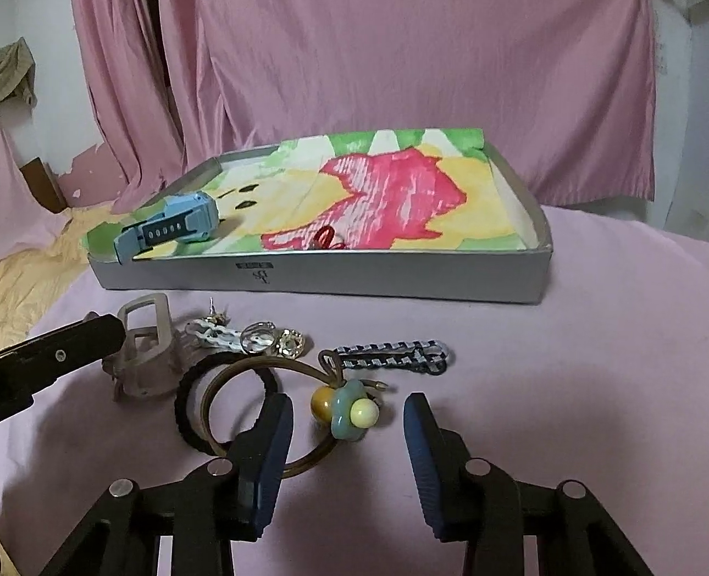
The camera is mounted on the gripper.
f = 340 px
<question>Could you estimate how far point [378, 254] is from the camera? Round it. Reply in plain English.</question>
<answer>I'd say 17 centimetres.</answer>
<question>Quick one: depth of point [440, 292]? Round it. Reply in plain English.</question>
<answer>That's 18 centimetres.</answer>
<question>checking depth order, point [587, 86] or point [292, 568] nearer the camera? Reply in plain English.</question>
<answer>Point [292, 568] is nearer.</answer>
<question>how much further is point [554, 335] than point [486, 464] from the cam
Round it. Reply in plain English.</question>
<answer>Depth difference is 9 centimetres.</answer>
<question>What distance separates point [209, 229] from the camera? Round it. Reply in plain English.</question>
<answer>Its depth is about 26 centimetres.</answer>
